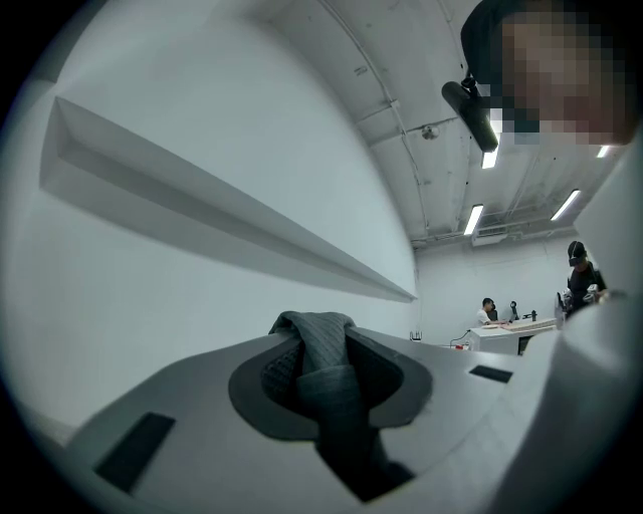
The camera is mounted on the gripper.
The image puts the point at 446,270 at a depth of 359 cm.
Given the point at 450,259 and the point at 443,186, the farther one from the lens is the point at 450,259.
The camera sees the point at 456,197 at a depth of 211 cm.
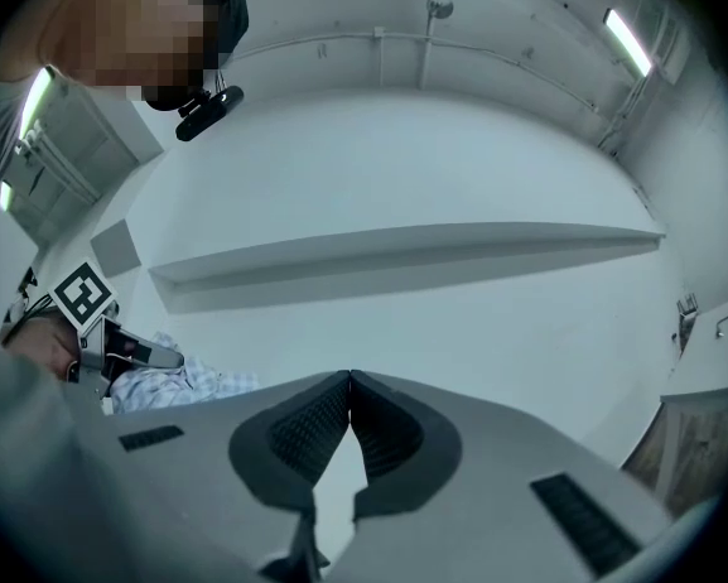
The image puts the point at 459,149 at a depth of 49 cm.
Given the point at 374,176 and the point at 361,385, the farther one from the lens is the point at 374,176.
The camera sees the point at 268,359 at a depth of 44 cm.
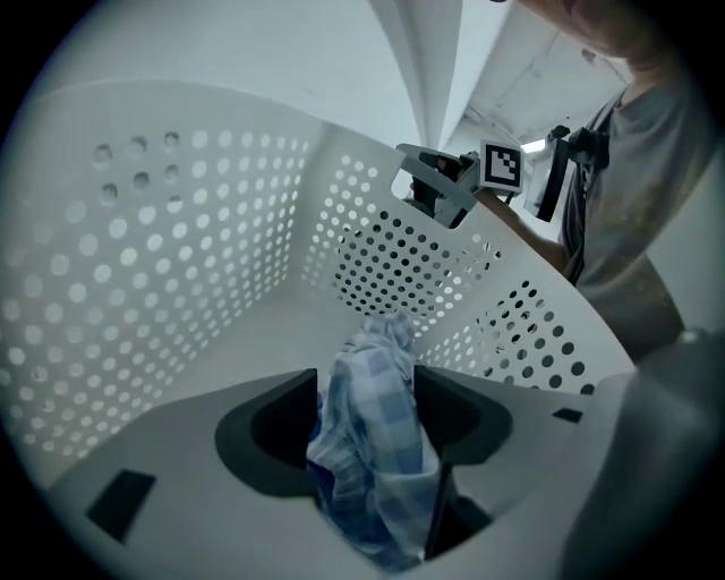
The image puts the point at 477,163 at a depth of 18 cm.
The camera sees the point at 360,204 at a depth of 16 cm.
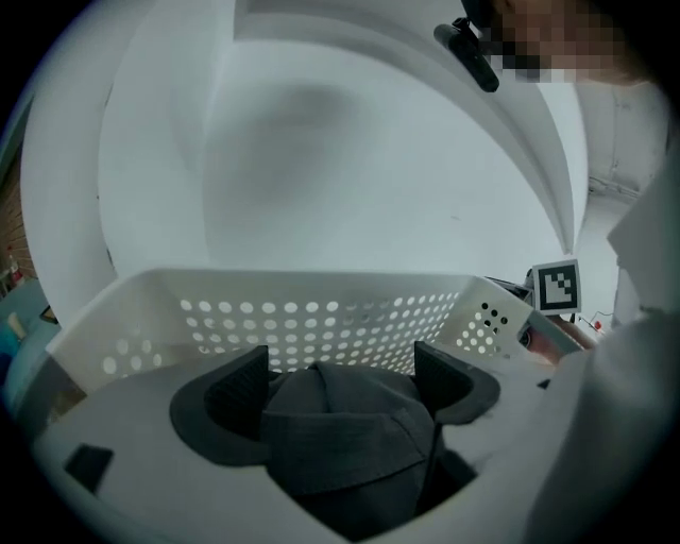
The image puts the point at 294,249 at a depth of 30 cm.
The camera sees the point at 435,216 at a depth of 34 cm.
